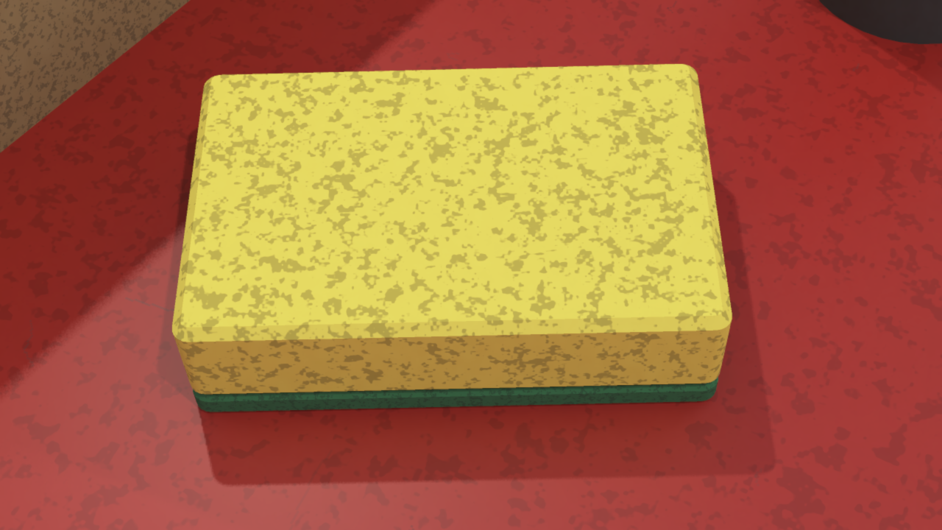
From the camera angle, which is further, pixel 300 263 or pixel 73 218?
pixel 73 218

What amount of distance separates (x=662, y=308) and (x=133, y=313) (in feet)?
0.38

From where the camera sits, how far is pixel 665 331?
10.72 inches

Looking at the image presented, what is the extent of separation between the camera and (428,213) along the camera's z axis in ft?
0.94

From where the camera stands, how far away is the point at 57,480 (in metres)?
0.29

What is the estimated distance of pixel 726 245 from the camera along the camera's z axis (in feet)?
1.04

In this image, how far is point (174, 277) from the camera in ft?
1.04

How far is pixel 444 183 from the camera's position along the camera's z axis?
0.958 ft

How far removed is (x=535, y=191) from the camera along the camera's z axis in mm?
290

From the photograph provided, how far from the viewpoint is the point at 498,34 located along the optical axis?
0.36 meters

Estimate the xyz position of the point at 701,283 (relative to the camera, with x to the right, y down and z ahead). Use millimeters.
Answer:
(44, 4, 276)

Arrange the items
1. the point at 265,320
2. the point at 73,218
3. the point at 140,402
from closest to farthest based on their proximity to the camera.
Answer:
the point at 265,320, the point at 140,402, the point at 73,218

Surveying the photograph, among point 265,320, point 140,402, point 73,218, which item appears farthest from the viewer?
point 73,218

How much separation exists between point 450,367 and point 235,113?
0.07 meters

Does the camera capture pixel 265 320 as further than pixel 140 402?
No

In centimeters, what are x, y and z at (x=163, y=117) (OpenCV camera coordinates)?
(-7.3, -3.5, 34.4)

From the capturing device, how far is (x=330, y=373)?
0.928 ft

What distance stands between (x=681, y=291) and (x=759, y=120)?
80 millimetres

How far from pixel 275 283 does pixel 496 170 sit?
0.168 feet

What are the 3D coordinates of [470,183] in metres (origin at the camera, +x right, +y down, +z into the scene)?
(0.000, -0.016, 0.292)

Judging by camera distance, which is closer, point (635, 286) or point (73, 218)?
point (635, 286)

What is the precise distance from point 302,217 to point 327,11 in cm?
9.4

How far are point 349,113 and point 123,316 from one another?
0.07 meters
